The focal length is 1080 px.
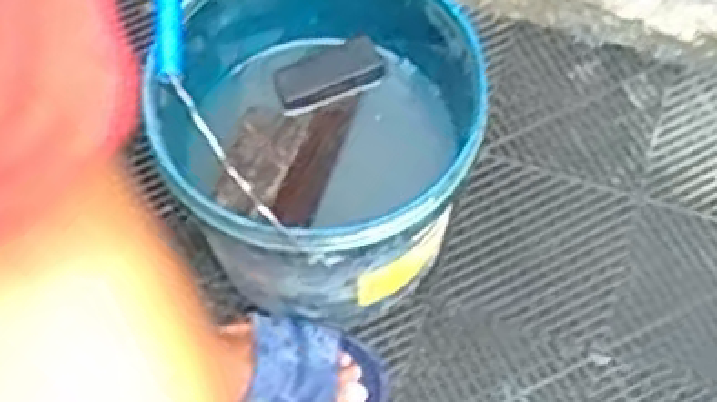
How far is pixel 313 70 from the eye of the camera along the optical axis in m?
1.174

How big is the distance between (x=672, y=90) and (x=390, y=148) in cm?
40.7

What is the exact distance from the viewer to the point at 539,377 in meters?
1.202

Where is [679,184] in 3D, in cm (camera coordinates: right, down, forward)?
(38.9, -2.0, 130.6)

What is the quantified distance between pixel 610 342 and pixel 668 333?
68 mm

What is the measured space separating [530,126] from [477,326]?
0.921 ft

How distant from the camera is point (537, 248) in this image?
1.267 metres

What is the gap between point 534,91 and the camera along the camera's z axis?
1.377m

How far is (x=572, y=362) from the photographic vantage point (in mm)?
1206

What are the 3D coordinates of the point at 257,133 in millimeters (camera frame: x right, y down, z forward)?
(-106, -71, 1144)

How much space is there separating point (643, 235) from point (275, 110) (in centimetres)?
46.1

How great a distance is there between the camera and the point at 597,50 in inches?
55.74

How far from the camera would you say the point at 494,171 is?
133.5 cm

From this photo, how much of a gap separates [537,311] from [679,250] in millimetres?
195

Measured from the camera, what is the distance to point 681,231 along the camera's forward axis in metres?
1.280

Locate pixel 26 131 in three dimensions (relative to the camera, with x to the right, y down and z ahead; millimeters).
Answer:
(-85, -18, 277)

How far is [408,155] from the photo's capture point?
118.2 cm

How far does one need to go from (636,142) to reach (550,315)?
26.1cm
